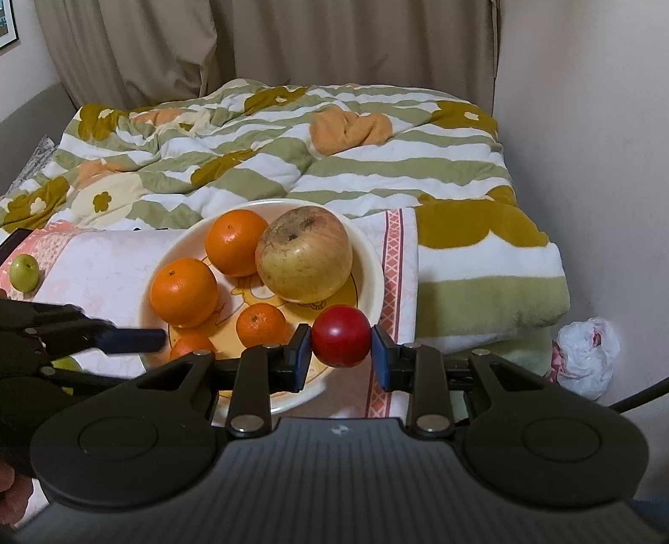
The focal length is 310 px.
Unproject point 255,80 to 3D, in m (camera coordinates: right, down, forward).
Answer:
(-0.348, -0.832, 1.173)

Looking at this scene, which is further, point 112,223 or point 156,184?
point 156,184

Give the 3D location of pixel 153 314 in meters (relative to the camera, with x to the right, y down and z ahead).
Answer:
(-0.148, 0.036, 0.228)

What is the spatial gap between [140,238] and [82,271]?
0.093 m

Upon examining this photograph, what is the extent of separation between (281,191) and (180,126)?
590 mm

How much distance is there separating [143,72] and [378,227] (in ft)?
4.712

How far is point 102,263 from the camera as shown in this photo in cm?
30.8

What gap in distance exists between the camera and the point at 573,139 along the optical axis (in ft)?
1.688

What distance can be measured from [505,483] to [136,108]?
5.530ft

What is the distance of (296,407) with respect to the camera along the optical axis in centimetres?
19.8

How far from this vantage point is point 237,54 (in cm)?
106.7

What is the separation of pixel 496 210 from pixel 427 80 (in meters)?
1.012

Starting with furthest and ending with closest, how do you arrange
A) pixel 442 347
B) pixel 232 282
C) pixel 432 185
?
pixel 432 185 > pixel 442 347 > pixel 232 282

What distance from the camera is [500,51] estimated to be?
803mm

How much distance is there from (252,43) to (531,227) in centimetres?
125.8

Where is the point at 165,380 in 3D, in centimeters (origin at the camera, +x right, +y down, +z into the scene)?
(-4.8, 3.1, 7.8)

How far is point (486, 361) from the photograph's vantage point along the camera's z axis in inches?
3.37

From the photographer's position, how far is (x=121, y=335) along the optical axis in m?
0.158

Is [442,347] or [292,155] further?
[292,155]

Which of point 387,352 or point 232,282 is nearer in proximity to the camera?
point 387,352

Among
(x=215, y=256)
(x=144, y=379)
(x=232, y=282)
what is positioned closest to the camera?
(x=144, y=379)

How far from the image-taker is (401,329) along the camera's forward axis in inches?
8.73

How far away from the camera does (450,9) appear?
82.7cm
